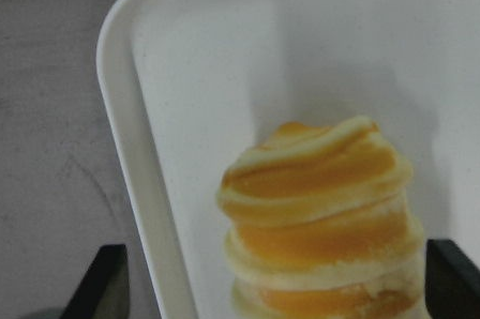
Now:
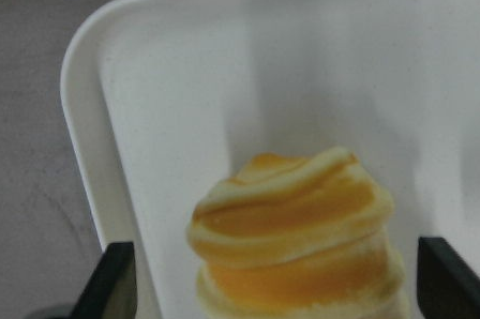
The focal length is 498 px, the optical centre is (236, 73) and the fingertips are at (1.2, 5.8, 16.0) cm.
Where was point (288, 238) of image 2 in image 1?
[313, 200]
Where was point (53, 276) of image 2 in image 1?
[85, 243]
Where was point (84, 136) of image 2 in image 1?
[117, 108]
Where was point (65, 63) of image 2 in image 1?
[101, 39]
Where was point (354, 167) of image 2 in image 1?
[375, 135]
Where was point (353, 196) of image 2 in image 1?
[374, 161]
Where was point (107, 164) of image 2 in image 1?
[139, 134]
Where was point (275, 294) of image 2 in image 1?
[302, 252]
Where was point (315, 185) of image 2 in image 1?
[339, 150]
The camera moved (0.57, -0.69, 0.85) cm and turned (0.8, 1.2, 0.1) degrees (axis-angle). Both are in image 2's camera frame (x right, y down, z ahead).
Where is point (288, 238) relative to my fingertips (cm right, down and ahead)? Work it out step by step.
In image 1: (313, 200)
Lens distortion: small
With the camera's turn undone = (313, 200) rotated by (-0.8, -1.2, -0.1) degrees = (303, 207)
Parallax in y = 207 - 238 = -31 px
Pixels from centre = 207 - 73 = 134 px
Depth = (focal length · move down - pixels from centre · move ahead) / parallax = (498 · (-0.69) - 134 · 0.85) / (-31) = (-343.62 - 113.9) / (-31) = -457.52 / (-31) = 14.8 cm
Right of the camera = (x - centre x) · depth / focal length = (288 - 236) · 14.8 / 498 = 1.5 cm
Down from the camera = (y - centre y) · depth / focal length = (238 - 73) · 14.8 / 498 = 4.9 cm
From the fingertips = (right, down, depth) - fingertips = (1.5, 4.9, 14.8) - (1.2, 5.8, 16.0) = (0.3, -0.9, -1.2) cm
Would closing now pinch that exact spot? yes
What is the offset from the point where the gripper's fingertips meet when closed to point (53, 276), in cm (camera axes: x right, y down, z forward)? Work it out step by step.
In image 1: (85, 243)
Lens distortion: small
With the camera's turn undone = (85, 243) rotated by (-0.8, -1.2, -0.1) degrees = (73, 252)
Parallax in y = 252 - 276 = -24 px
Pixels from centre = 252 - 73 = 179 px
Depth = (focal length · move down - pixels from centre · move ahead) / parallax = (498 · (-0.69) - 179 · 0.85) / (-24) = (-343.62 - 152.15) / (-24) = -495.77 / (-24) = 20.7 cm
Right of the camera = (x - centre x) · depth / focal length = (53 - 236) · 20.7 / 498 = -7.6 cm
Down from the camera = (y - centre y) · depth / focal length = (276 - 73) · 20.7 / 498 = 8.4 cm
From the fingertips = (right, down, depth) - fingertips = (-7.6, 8.4, 20.7) - (1.2, 5.8, 16.0) = (-8.8, 2.6, 4.7) cm
Would closing now pinch that exact spot? no
